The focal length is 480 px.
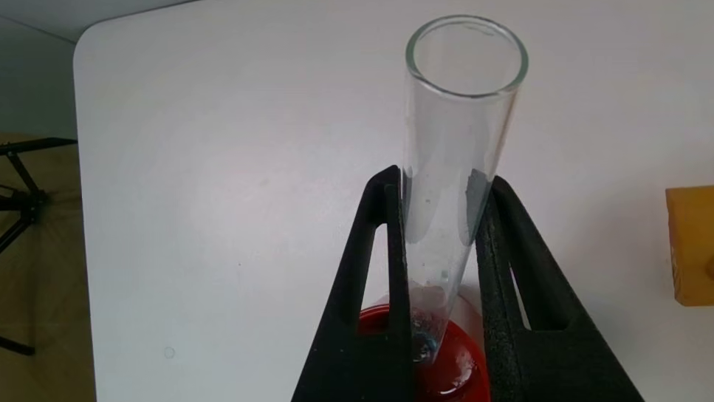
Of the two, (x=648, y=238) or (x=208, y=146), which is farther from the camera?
(x=208, y=146)

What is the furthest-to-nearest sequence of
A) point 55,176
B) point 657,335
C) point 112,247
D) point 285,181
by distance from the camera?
1. point 55,176
2. point 112,247
3. point 285,181
4. point 657,335

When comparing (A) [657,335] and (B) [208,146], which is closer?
(A) [657,335]

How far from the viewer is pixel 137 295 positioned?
1.172 ft

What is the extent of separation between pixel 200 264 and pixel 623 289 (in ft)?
0.897

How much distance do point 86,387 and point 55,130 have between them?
88.2 cm

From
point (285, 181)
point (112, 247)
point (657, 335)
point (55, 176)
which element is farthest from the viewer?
point (55, 176)

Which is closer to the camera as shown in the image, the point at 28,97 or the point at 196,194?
the point at 196,194

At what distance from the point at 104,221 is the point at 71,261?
3.922 ft

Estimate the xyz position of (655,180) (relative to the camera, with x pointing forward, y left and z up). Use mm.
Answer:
(255, -169, 12)

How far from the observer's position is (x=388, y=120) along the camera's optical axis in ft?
0.994

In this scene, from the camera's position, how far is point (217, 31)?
0.341 meters

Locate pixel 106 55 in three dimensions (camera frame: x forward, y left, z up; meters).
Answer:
(0.369, 0.185, 0.108)

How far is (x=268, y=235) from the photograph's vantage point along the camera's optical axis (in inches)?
12.87

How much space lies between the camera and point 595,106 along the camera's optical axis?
26.5 cm

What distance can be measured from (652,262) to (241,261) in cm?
25.7

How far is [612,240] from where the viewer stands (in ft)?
0.859

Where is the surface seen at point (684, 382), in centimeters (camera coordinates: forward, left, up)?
(24.9, -18.3, -10.1)

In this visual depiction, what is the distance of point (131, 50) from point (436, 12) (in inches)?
8.86

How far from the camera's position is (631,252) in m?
0.259

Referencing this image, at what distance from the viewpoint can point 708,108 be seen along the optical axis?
0.811 ft

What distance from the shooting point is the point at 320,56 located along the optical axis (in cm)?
31.8

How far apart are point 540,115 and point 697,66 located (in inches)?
3.47
